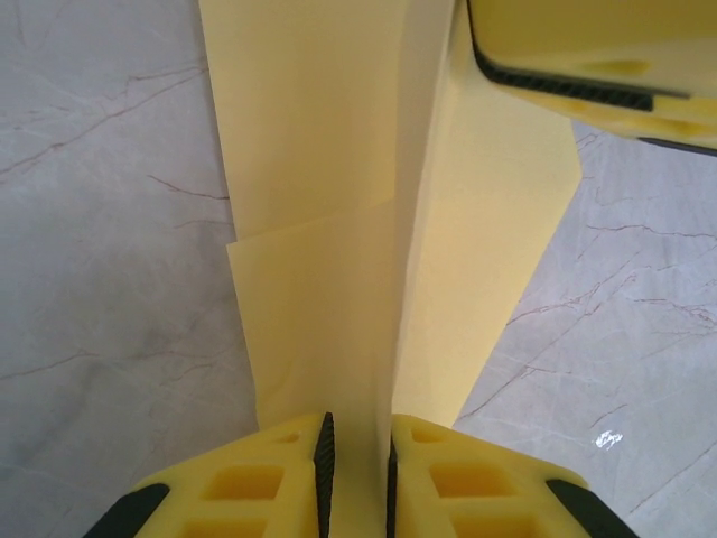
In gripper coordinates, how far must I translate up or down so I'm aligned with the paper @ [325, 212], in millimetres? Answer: 43 up
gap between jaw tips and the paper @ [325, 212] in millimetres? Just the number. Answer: 48
